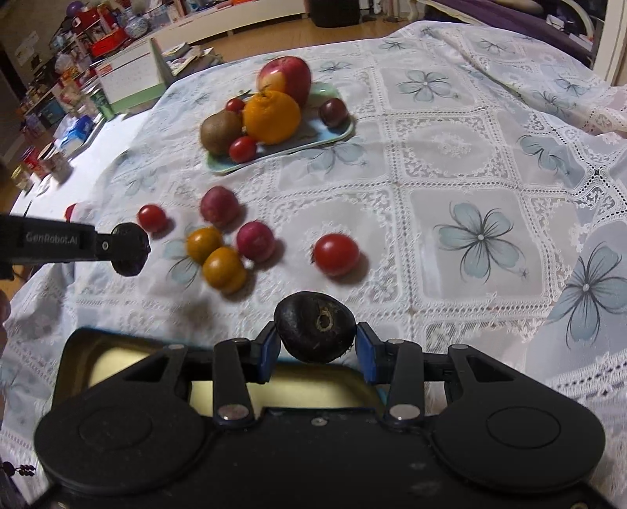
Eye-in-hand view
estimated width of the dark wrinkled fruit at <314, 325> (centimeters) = 4
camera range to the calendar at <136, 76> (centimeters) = 66
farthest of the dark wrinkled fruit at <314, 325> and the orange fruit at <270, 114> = orange fruit
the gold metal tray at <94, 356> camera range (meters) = 0.23
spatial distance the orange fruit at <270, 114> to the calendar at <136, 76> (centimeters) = 77
